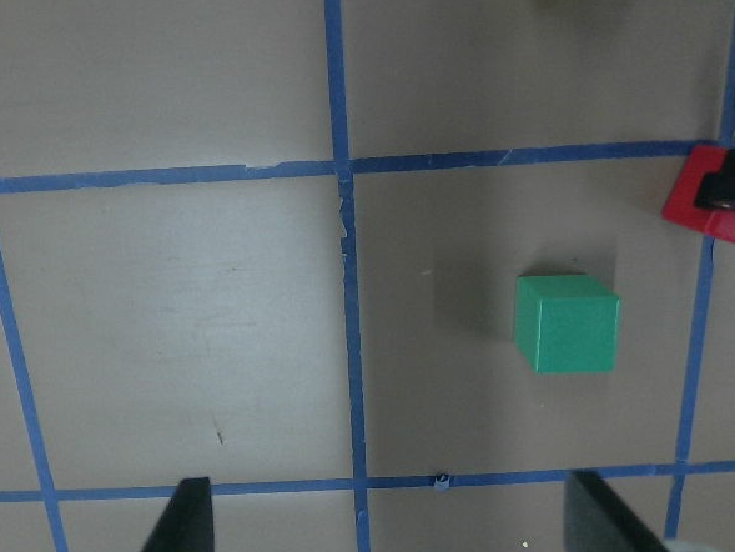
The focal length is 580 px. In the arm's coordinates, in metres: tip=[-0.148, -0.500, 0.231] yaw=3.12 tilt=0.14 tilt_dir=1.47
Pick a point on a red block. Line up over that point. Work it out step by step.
Red block: at (708, 159)
Where the gripper would land: (362, 276)
Error right in the image ≈ 0.207 m
Error up in the image ≈ 0.075 m
Image right, in the arm's axes = (cos(yaw), sin(yaw)) = (cos(3.12), sin(3.12)) = (-1.000, 0.022)
Image up, in the arm's axes = (-sin(yaw), cos(yaw)) = (-0.022, -1.000)
Move = error right × image right + error up × image up = 0.207 × (-1.000, 0.022) + 0.075 × (-0.022, -1.000) = (-0.209, -0.070) m
New position = tip + move = (-0.148, -0.500) + (-0.209, -0.070) = (-0.357, -0.570) m
Distance to move = √((-0.209)² + (-0.070)²) = 0.220 m
Lined up already (within 0.02 m)? 0.220 ≥ 0.02, so no
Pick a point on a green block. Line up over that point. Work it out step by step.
Green block: at (567, 314)
Where the gripper would land: (362, 276)
Error right in the image ≈ 0.120 m
Error up in the image ≈ -0.013 m
Image right, in the arm's axes = (cos(yaw), sin(yaw)) = (cos(3.12), sin(3.12)) = (-1.000, 0.022)
Image up, in the arm's axes = (-sin(yaw), cos(yaw)) = (-0.022, -1.000)
Move = error right × image right + error up × image up = 0.120 × (-1.000, 0.022) + (-0.013) × (-0.022, -1.000) = (-0.120, 0.016) m
New position = tip + move = (-0.148, -0.500) + (-0.120, 0.016) = (-0.268, -0.484) m
Distance to move = √((-0.120)² + 0.016²) = 0.121 m
Lined up already (within 0.02 m)? 0.121 ≥ 0.02, so no
